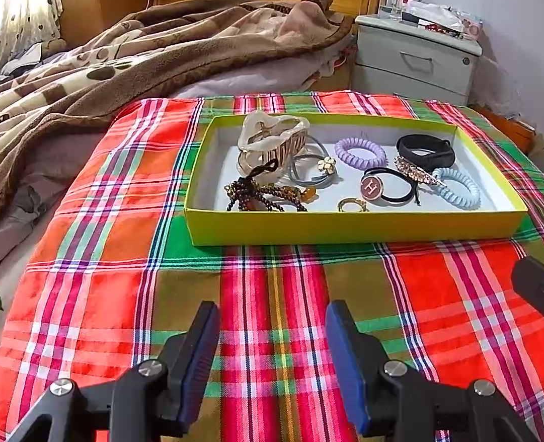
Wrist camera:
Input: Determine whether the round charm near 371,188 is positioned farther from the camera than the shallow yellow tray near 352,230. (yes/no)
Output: Yes.
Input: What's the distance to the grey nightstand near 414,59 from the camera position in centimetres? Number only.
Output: 77.6
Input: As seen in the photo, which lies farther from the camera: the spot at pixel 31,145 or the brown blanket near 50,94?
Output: brown blanket near 50,94
